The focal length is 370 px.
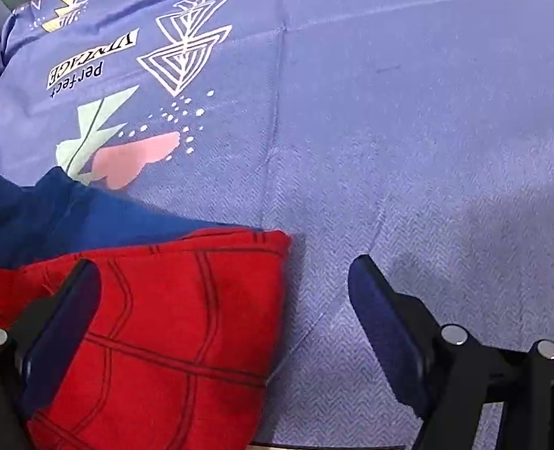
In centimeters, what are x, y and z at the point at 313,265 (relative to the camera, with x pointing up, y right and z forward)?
(-2.0, 1.8, 17.7)

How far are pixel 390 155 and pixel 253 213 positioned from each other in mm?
83

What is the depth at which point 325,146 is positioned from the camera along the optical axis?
0.212m

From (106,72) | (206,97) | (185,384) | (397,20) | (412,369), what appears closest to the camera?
(412,369)

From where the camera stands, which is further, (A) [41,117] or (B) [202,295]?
(A) [41,117]

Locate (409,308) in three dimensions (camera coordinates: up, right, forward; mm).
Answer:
(-23, 36, 94)

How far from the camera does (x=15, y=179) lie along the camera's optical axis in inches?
13.41

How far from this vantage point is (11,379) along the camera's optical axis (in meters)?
0.061

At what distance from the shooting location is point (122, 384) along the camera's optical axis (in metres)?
0.154

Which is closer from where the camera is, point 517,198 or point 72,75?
point 517,198

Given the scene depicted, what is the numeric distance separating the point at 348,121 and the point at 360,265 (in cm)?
12.3

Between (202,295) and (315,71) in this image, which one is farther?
(315,71)

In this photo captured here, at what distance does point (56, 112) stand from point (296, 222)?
0.346m

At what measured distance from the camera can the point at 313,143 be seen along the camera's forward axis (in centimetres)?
21.6

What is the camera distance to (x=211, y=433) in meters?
0.135

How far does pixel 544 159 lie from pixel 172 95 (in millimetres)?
285

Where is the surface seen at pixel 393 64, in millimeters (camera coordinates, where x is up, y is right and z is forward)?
(103, 81, 219)

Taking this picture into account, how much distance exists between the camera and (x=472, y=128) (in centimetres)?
18.0

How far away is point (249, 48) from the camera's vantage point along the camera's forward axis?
0.281 metres

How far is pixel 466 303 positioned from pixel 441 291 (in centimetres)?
1.3

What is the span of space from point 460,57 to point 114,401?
280 millimetres

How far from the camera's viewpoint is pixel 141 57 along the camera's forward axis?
1.108ft

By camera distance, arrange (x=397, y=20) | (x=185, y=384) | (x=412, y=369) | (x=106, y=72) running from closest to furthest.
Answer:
(x=412, y=369), (x=185, y=384), (x=397, y=20), (x=106, y=72)
